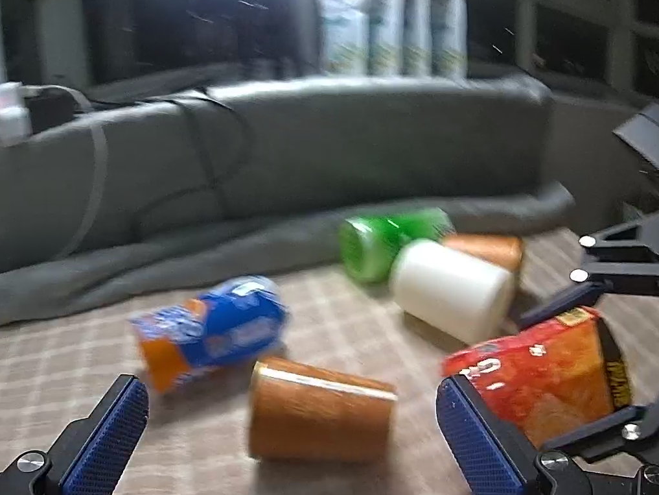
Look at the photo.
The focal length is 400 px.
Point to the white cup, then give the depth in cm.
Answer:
(456, 289), 31.2 centimetres
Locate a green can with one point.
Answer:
(391, 241)
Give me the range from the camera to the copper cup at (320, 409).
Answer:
22.3 centimetres
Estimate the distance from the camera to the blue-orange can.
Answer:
29.8 centimetres
